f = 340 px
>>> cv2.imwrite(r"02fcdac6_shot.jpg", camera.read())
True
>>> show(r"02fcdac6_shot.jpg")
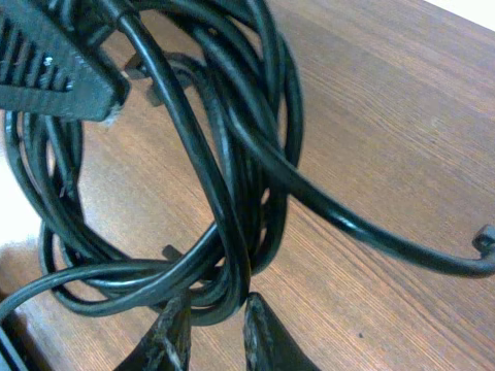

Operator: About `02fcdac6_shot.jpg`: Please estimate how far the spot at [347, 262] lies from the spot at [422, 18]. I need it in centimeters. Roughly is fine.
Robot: 42
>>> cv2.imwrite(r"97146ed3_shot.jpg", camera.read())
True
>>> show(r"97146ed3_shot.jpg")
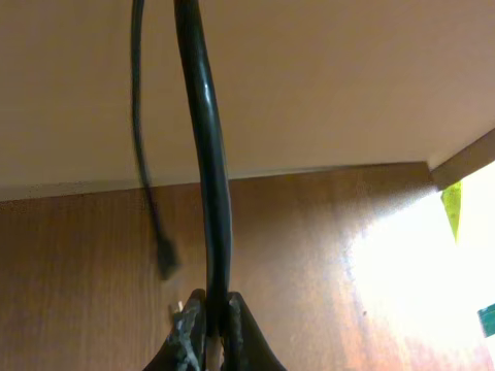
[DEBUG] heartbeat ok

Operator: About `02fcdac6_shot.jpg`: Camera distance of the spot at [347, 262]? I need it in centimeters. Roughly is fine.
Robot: 39
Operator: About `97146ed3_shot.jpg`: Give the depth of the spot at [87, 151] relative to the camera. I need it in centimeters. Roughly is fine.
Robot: 37
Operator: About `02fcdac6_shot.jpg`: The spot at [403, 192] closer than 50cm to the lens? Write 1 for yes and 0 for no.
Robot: 1
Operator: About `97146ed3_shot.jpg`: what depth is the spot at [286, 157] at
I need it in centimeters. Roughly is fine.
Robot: 44
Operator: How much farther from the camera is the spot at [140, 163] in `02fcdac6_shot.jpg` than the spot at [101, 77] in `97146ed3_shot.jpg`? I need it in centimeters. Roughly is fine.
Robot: 19
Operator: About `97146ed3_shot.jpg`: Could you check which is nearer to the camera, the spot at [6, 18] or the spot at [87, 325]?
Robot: spot at [6, 18]
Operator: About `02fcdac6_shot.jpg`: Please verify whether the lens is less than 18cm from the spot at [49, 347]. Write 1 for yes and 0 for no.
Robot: 0
